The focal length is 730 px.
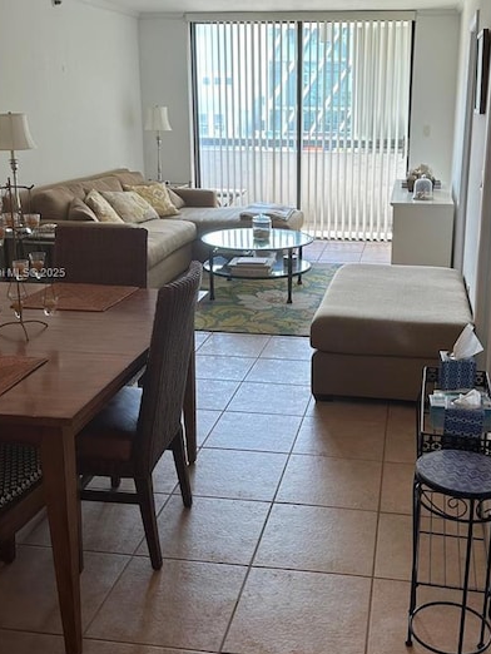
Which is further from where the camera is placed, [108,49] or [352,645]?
[108,49]

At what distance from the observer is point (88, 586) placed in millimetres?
2542

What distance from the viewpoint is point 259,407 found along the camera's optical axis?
12.7 ft

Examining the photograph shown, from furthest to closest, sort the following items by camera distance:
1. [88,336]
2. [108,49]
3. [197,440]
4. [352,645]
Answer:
[108,49]
[197,440]
[88,336]
[352,645]

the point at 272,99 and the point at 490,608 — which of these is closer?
the point at 490,608

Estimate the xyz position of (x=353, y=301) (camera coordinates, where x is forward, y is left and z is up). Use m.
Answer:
(3.99, -0.60, 0.14)

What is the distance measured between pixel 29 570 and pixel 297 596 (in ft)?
3.03

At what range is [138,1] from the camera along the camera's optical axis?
23.6ft

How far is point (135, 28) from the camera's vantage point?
8.20m

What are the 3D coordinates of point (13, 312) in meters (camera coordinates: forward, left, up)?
(2.95, 0.90, 0.06)

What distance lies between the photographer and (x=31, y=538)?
2821 millimetres

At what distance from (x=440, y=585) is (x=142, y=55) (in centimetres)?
745

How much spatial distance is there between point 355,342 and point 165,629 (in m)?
1.82

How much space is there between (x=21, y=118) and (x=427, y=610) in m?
4.19

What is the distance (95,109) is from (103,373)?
18.3ft

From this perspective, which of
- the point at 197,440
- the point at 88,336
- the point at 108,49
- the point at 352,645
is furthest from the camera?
the point at 108,49

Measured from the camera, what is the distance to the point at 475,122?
4.58 metres

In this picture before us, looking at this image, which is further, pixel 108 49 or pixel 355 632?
pixel 108 49

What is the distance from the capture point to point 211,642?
89.3 inches

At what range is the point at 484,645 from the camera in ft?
7.14

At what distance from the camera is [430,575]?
8.30 ft

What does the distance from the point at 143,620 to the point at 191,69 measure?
7050 mm

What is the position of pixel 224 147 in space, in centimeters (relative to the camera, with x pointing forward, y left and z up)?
(848, 24, 211)
